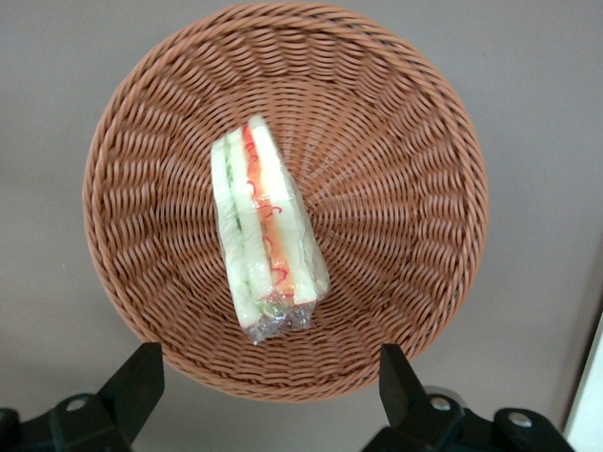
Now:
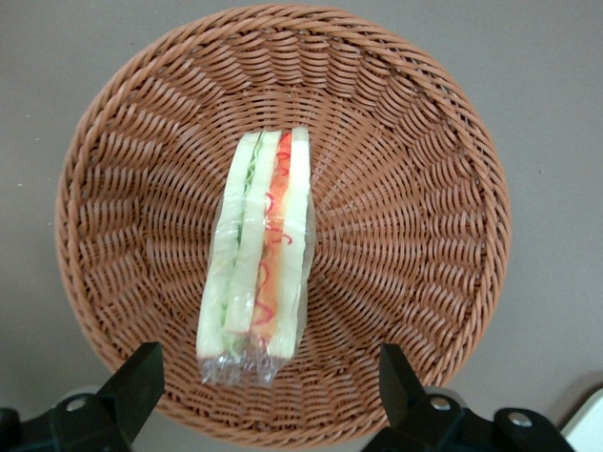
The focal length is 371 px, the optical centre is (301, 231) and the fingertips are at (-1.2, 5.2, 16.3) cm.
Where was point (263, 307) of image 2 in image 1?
[277, 270]
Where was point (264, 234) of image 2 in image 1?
[257, 214]
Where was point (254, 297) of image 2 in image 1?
[267, 265]
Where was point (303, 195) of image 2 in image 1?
[277, 169]
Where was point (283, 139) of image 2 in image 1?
[245, 132]
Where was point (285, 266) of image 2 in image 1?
[283, 230]
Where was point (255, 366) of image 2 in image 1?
[288, 316]
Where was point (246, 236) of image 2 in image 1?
[244, 222]
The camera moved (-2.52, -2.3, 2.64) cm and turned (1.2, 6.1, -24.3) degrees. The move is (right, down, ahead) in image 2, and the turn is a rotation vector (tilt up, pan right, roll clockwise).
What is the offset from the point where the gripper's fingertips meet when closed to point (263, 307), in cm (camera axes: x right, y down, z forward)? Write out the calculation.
In image 1: (277, 270)
Lens distortion: small
Without the rotation = (277, 270) rotated by (-1.2, -6.1, 24.3) degrees = (222, 256)
Parallax in y = 256 - 307 = -51 px
Pixels from centre = 256 - 231 = 25 px
Depth = (focal length × move down - pixels from centre × move ahead) / parallax = (371 × (-2.3) - 25 × 2.64) / (-51) = (-853.3 - 66) / (-51) = -919.3 / (-51) = 18.0 cm
Right of the camera = (x - centre x) × depth / focal length = (263 - 301) × 18.0 / 371 = -1.8 cm
Down from the camera = (y - centre y) × depth / focal length = (307 - 231) × 18.0 / 371 = 3.7 cm
From the fingertips = (right, down, depth) - fingertips = (-1.8, 3.7, 18.0) - (-1.2, 5.2, 16.3) = (-0.6, -1.5, 1.7) cm
Between the fingers? no
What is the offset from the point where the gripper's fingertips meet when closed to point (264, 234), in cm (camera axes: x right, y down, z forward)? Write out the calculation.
In image 1: (257, 214)
Lens distortion: small
Without the rotation = (257, 214) rotated by (-1.2, -6.1, 24.3) degrees = (227, 196)
Parallax in y = 196 - 234 = -38 px
Pixels from centre = 196 - 231 = -35 px
Depth = (focal length × move down - pixels from centre × move ahead) / parallax = (371 × (-2.3) - (-35) × 2.64) / (-38) = (-853.3 - (-92.4)) / (-38) = -760.9 / (-38) = 20.0 cm
Right of the camera = (x - centre x) × depth / focal length = (264 - 301) × 20.0 / 371 = -2.0 cm
Down from the camera = (y - centre y) × depth / focal length = (234 - 231) × 20.0 / 371 = 0.2 cm
From the fingertips = (right, down, depth) - fingertips = (-2.0, 0.2, 20.0) - (-1.2, 5.2, 16.3) = (-0.8, -5.0, 3.7) cm
Between the fingers? no
